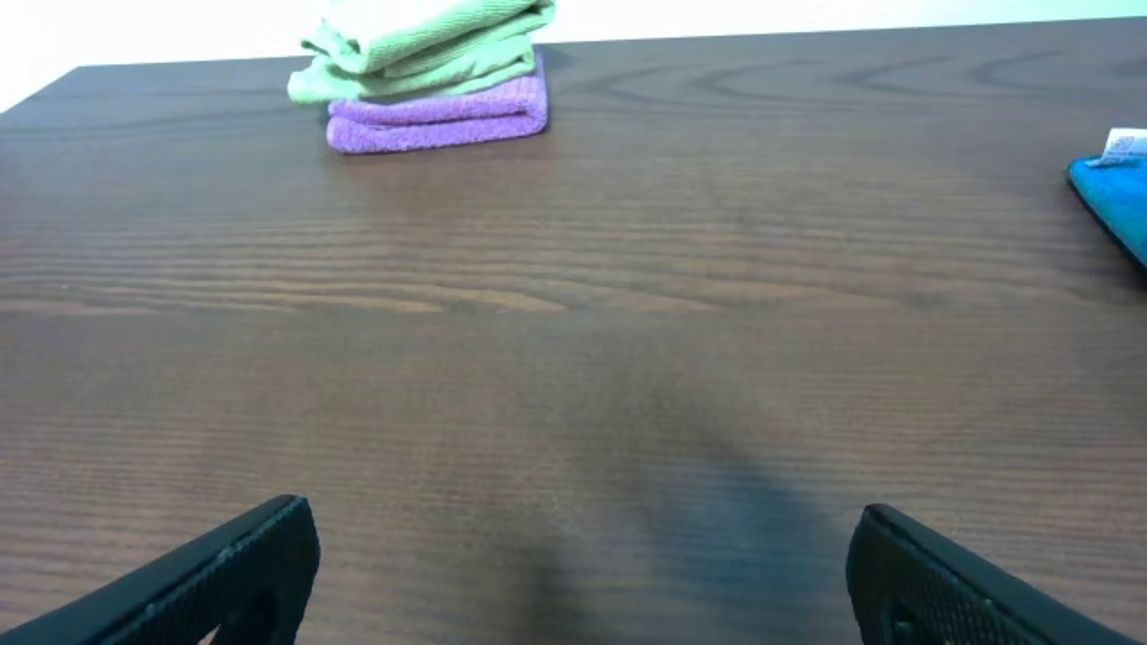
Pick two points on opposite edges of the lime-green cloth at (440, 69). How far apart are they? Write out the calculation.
Real size ≈ 17.5 cm
Edges: (288, 85), (532, 60)
Size in the image = √((532 - 288)² + (85 - 60)²) = 245 px
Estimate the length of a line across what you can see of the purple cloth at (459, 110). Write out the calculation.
Real size ≈ 15.4 cm
Edges: (330, 142), (546, 90)
Size in the image = √((546 - 330)² + (142 - 90)²) = 222 px
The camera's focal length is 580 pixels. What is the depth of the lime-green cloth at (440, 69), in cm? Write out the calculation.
Depth = focal length × real size / size in the image = 580 × 17.5 / 245 = 41.4 cm
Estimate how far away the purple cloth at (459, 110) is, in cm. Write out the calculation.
Depth = focal length × real size / size in the image = 580 × 15.4 / 222 = 40.2 cm
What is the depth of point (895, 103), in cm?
41.3
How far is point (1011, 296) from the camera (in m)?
0.272
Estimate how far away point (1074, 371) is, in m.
0.240
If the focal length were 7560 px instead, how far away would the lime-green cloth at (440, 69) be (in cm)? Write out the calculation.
Depth = focal length × real size / size in the image = 7560 × 17.5 / 245 = 540.0 cm
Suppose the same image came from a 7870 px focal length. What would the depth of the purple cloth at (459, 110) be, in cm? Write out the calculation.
Depth = focal length × real size / size in the image = 7870 × 15.4 / 222 = 545.9 cm
